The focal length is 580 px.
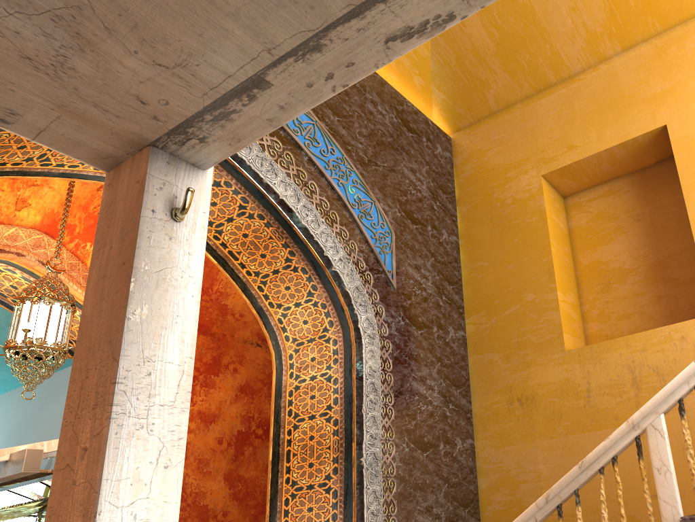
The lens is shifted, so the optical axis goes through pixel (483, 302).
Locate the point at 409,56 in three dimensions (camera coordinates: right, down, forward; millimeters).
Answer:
(-1030, -3107, 7300)

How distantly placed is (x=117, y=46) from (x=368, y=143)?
533 centimetres

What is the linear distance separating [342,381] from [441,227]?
2812mm

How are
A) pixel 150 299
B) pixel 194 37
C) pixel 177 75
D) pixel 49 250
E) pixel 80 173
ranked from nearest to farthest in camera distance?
pixel 194 37
pixel 177 75
pixel 150 299
pixel 80 173
pixel 49 250

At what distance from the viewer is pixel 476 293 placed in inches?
296

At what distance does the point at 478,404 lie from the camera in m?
7.05

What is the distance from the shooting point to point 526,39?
720 cm

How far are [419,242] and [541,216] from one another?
62.0 inches

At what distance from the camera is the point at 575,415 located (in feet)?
20.9

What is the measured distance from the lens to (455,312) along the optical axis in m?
7.32

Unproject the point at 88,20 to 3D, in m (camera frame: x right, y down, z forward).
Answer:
(-0.97, -0.68, 1.39)

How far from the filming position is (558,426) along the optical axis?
6.44m

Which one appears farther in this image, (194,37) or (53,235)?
(53,235)

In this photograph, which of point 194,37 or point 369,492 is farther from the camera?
point 369,492

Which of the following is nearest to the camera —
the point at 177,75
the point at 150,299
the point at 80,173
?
the point at 177,75

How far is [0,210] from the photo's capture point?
5.90m

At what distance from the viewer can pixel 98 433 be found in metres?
1.49

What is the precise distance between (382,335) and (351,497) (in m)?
1.61

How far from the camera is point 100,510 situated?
141cm

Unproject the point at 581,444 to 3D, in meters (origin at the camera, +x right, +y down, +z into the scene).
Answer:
(1.05, 1.54, 6.25)

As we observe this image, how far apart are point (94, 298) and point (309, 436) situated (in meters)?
4.09

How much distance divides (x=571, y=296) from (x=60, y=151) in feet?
19.9

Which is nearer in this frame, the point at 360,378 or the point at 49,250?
the point at 360,378
